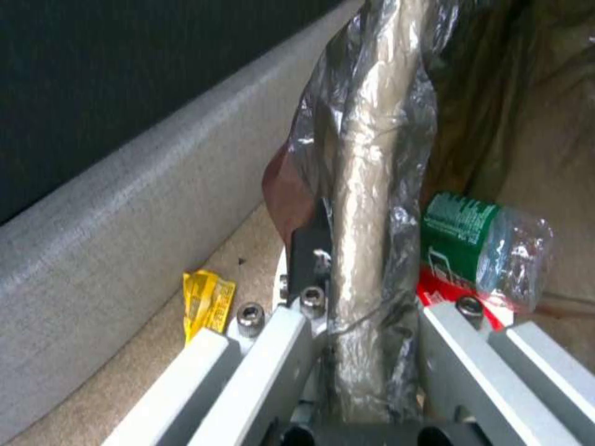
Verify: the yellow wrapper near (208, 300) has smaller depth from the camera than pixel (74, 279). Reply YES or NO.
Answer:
NO
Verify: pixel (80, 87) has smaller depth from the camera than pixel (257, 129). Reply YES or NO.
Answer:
YES
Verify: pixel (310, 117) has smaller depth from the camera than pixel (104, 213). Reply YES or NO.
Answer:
YES
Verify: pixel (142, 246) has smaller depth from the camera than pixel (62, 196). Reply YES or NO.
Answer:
NO
